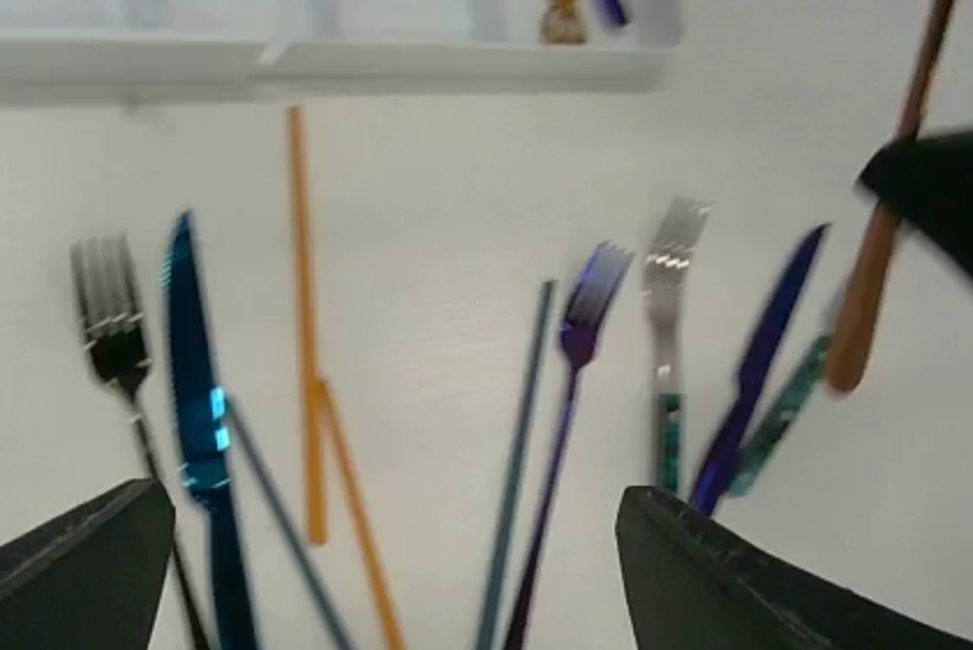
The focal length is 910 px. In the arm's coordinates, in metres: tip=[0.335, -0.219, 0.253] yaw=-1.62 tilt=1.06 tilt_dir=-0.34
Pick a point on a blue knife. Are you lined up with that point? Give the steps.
Blue knife: pixel (211, 503)
Going straight down, the gripper lands at: (149, 495)
Offset right in the image ≈ 0.025 m
Offset up in the image ≈ -0.003 m
Image right, in the arm's axes = (cos(yaw), sin(yaw)) = (cos(-1.62), sin(-1.62)) = (-0.049, -0.999)
Image up, in the arm's axes = (-sin(yaw), cos(yaw)) = (0.999, -0.049)
Move = offset right × image right + offset up × image up = 0.025 × (-0.049, -0.999) + (-0.003) × (0.999, -0.049) = (-0.004, -0.025) m
Goal = tip + move = (0.335, -0.219) + (-0.004, -0.025) = (0.331, -0.244) m
Distance to move = √((-0.004)² + (-0.025)²) = 0.025 m
Lined up (within 0.02 m)? 0.025 ≥ 0.02, so no
